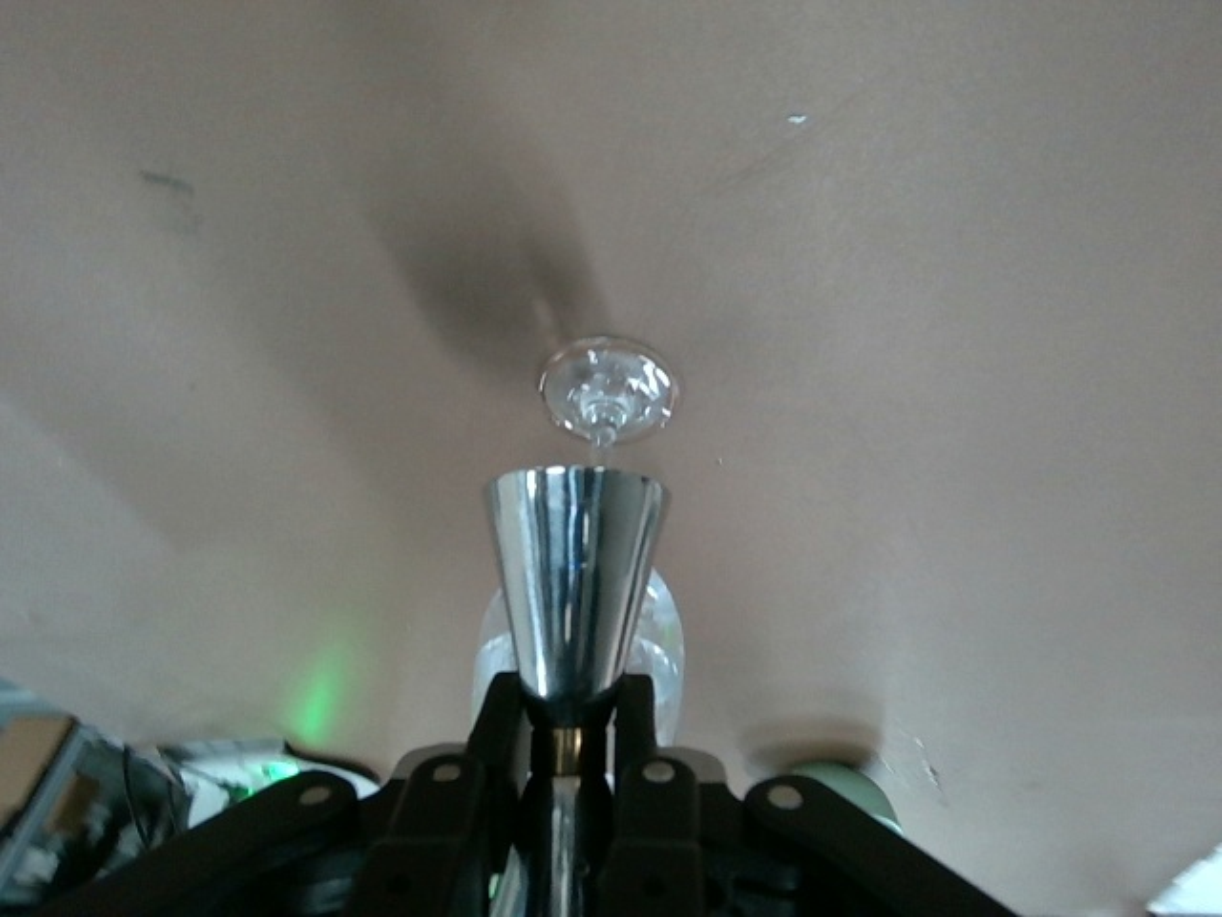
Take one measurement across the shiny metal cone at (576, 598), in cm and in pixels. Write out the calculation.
Actual size ≈ 4.9 cm
Opposite edges: (576, 467), (576, 721)
Size in the image = 721 - 467 = 254 px
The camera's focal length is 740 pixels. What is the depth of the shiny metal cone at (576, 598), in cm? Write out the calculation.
Distance = focal length × actual size / size in the image = 740 × 4.9 / 254 = 14.3 cm
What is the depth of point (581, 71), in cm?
25.3
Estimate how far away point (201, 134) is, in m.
0.278
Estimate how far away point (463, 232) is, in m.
0.304
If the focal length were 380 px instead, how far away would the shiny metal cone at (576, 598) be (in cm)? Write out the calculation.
Distance = focal length × actual size / size in the image = 380 × 4.9 / 254 = 7.3 cm
